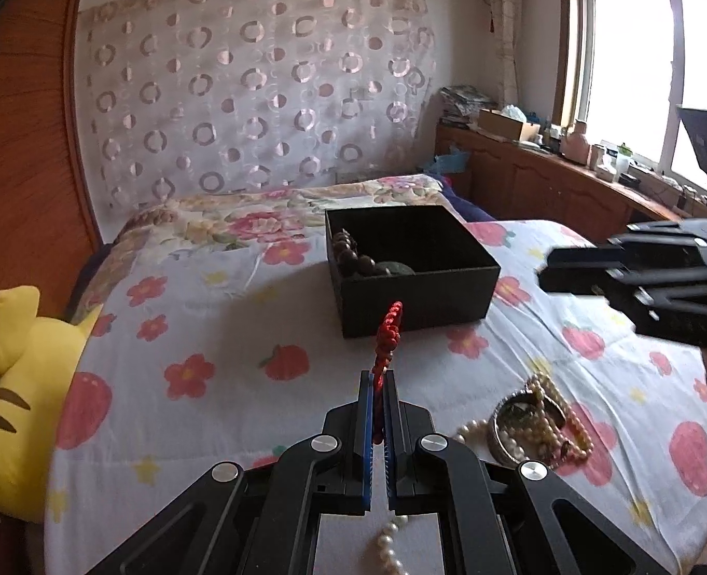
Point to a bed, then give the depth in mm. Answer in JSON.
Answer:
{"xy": [181, 311], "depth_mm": 277}

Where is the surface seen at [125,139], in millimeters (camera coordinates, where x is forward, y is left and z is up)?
(1456, 1437, 927)

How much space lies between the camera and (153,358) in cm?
22.7

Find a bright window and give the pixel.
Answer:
[674, 67]

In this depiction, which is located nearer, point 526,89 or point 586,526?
point 586,526

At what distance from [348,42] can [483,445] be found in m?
2.17

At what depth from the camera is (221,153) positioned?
1.76 meters

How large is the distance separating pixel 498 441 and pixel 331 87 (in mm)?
2102

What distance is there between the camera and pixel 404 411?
0.300ft

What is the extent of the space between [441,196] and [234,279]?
43.58 inches

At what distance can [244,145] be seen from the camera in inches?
70.45

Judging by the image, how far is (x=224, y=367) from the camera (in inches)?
8.83

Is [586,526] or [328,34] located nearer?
[586,526]

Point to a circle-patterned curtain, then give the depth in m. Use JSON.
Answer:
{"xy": [254, 88], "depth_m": 1.602}

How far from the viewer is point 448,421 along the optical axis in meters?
0.19

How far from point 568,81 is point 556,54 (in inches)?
7.92

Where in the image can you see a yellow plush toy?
(21, 394)

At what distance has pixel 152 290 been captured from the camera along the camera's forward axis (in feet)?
1.00

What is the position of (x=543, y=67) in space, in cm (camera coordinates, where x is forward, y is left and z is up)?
(143.3, -119.3, 146.7)

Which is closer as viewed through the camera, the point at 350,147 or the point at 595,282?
the point at 595,282

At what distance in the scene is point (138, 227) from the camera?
1.02m
